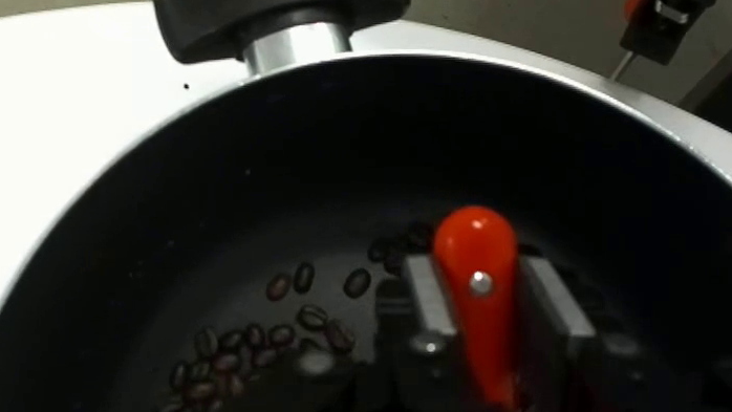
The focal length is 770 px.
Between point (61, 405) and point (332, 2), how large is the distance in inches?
6.14

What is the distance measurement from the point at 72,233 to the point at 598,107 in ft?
0.506

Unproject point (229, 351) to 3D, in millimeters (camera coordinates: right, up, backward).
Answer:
(-54, -57, -299)

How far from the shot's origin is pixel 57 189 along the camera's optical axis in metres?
0.326

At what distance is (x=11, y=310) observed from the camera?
205 millimetres

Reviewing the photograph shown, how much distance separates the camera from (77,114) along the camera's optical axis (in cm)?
33.8

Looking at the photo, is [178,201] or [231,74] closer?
[178,201]

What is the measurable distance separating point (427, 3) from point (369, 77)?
3.353 ft

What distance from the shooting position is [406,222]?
1.051 feet

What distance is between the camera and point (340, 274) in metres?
0.314

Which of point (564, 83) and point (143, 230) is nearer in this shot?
point (564, 83)

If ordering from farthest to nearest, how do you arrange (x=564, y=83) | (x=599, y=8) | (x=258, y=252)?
(x=599, y=8) → (x=258, y=252) → (x=564, y=83)

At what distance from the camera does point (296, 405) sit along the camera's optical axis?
0.109 m

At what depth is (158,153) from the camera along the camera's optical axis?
227 mm

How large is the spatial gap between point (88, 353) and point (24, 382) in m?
0.037

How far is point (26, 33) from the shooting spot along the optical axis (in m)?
0.351

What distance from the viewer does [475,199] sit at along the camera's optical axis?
12.31 inches

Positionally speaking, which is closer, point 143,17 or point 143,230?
point 143,230

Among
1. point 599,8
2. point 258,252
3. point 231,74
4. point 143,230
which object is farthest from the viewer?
point 599,8

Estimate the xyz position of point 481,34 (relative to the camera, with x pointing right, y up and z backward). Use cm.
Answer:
(17.6, 26.4, -119.7)

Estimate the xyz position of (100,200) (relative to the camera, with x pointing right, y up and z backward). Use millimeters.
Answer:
(-77, 2, -220)

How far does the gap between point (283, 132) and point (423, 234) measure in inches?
3.42

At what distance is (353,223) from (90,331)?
0.114 m
